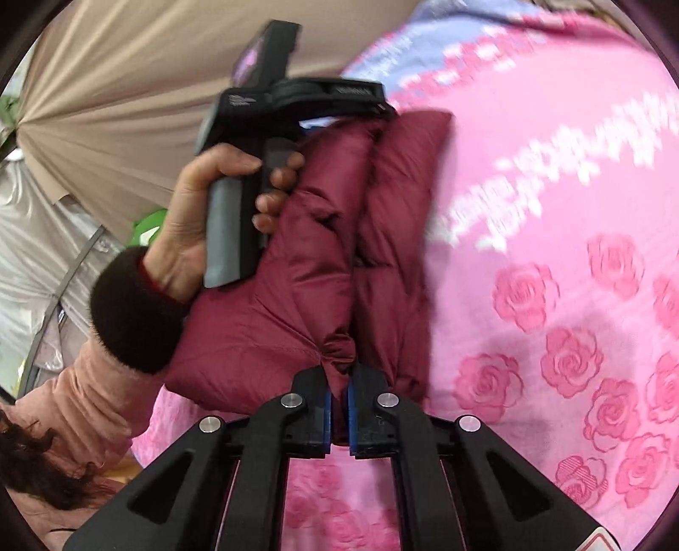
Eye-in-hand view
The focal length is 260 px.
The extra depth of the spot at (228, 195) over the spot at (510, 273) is 3.6 centimetres.
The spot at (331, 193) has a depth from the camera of 14.1 centimetres.
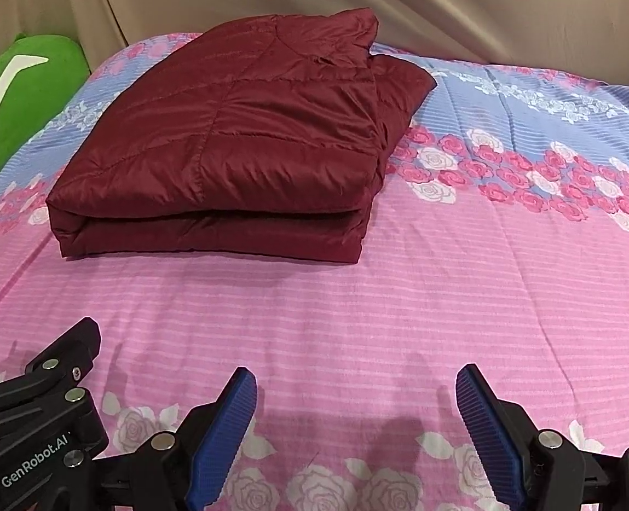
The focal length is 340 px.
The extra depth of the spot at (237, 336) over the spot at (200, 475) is 11.3 centimetres.
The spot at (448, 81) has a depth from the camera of 39.7 centimetres.
